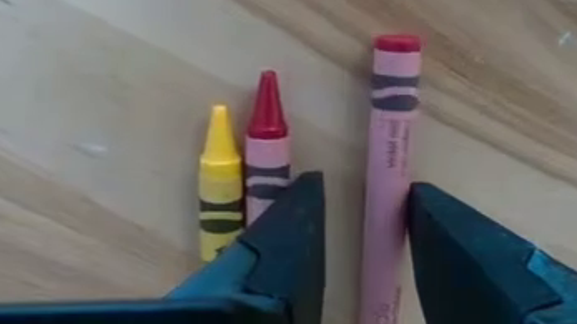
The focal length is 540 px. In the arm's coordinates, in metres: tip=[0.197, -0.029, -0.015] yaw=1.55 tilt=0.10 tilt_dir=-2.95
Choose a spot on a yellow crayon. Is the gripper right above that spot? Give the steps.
Yellow crayon: pixel (220, 183)
Going straight down, the gripper lands at: (377, 201)
Error right in the image ≈ -0.031 m
Error up in the image ≈ 0.006 m
Image right, in the arm's axes = (cos(yaw), sin(yaw)) = (cos(1.55), sin(1.55)) = (0.021, 1.000)
Image up, in the arm's axes = (-sin(yaw), cos(yaw)) = (-1.000, 0.021)
Move = error right · image right + error up · image up = -0.031 · (0.021, 1.000) + 0.006 · (-1.000, 0.021) = (-0.007, -0.031) m
New position = tip + move = (0.197, -0.029) + (-0.007, -0.031) = (0.190, -0.060) m
Length of the move = √((-0.007)² + (-0.031)²) = 0.032 m
Lined up (within 0.02 m)? 0.032 ≥ 0.02, so no
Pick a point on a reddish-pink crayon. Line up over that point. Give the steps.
Reddish-pink crayon: pixel (396, 125)
Going straight down, the gripper lands at: (377, 201)
Error right in the image ≈ 0.003 m
Error up in the image ≈ 0.017 m
Image right, in the arm's axes = (cos(yaw), sin(yaw)) = (cos(1.55), sin(1.55)) = (0.021, 1.000)
Image up, in the arm's axes = (-sin(yaw), cos(yaw)) = (-1.000, 0.021)
Move = error right · image right + error up · image up = 0.003 · (0.021, 1.000) + 0.017 · (-1.000, 0.021) = (-0.017, 0.003) m
New position = tip + move = (0.197, -0.029) + (-0.017, 0.003) = (0.180, -0.026) m
Length of the move = √((-0.017)² + 0.003²) = 0.017 m
Lined up already (within 0.02 m)? 0.017 < 0.02, so yes
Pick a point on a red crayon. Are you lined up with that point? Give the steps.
Red crayon: pixel (265, 143)
Going straight down, the gripper lands at: (377, 201)
Error right in the image ≈ -0.022 m
Error up in the image ≈ 0.015 m
Image right, in the arm's axes = (cos(yaw), sin(yaw)) = (cos(1.55), sin(1.55)) = (0.021, 1.000)
Image up, in the arm's axes = (-sin(yaw), cos(yaw)) = (-1.000, 0.021)
Move = error right · image right + error up · image up = -0.022 · (0.021, 1.000) + 0.015 · (-1.000, 0.021) = (-0.015, -0.022) m
New position = tip + move = (0.197, -0.029) + (-0.015, -0.022) = (0.182, -0.051) m
Length of the move = √((-0.015)² + (-0.022)²) = 0.027 m
Lined up (within 0.02 m)? 0.027 ≥ 0.02, so no
